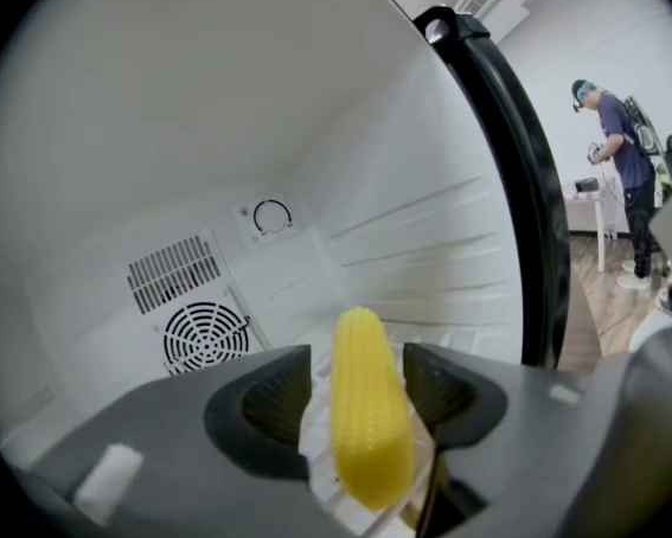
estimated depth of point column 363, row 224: 19 cm.
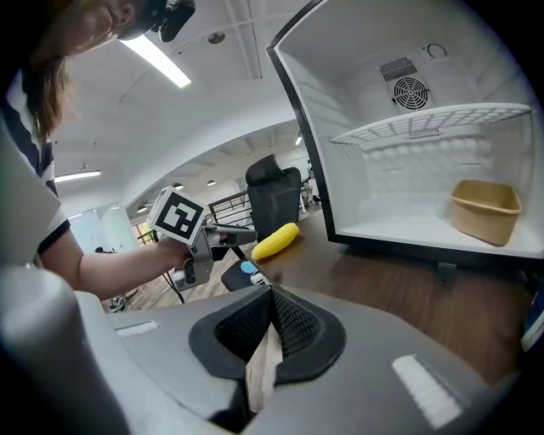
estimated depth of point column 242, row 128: 237 cm.
